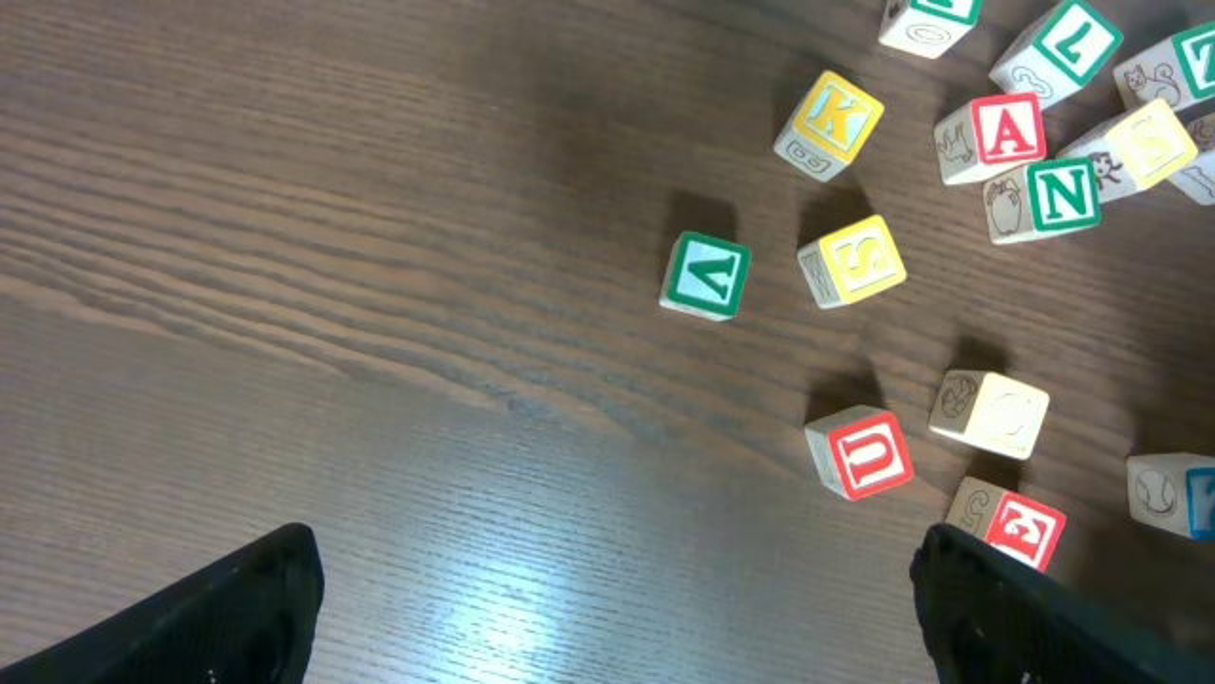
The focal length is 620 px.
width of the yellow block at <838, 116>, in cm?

3.0cm

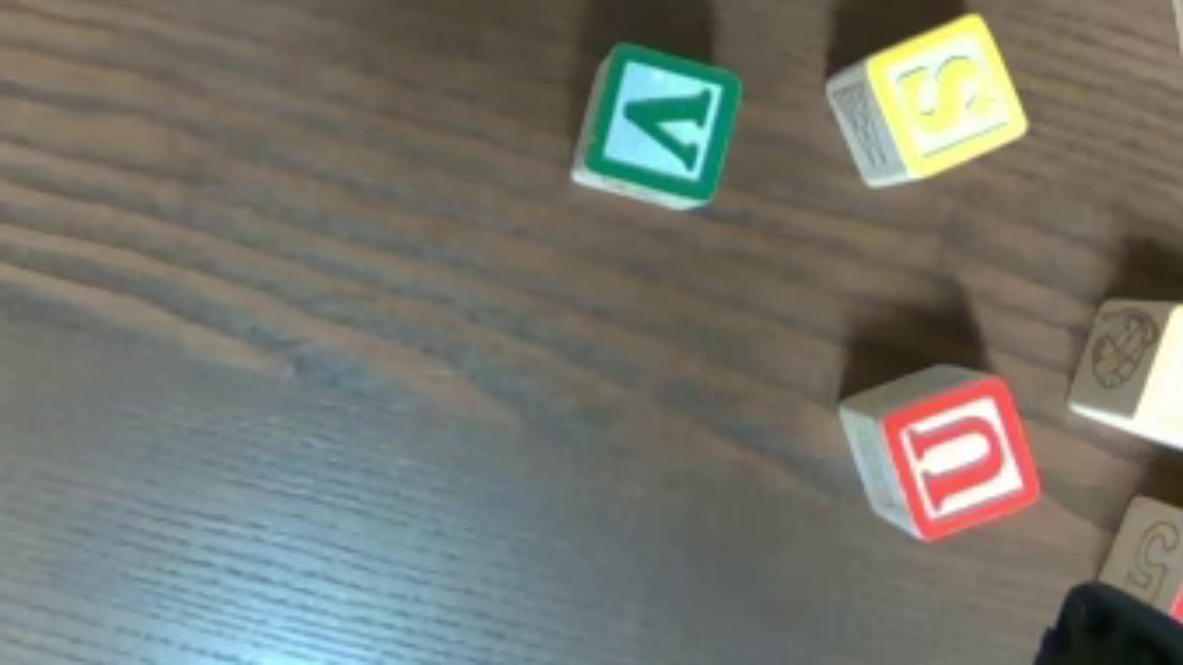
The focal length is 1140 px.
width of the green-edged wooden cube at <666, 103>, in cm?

3.2cm

